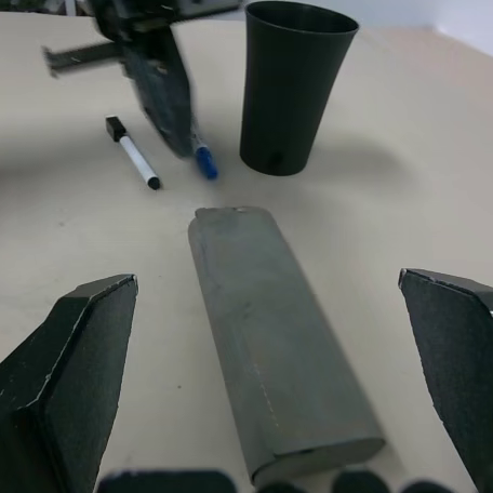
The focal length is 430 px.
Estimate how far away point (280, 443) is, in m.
0.152
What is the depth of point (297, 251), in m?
0.272
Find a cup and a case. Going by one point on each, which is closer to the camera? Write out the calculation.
Cup: at (293, 85), depth ≈ 28.5 cm
Case: at (279, 340), depth ≈ 18.7 cm
Comparison: 18.7 < 28.5
Closer: case
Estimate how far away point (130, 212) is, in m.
0.284
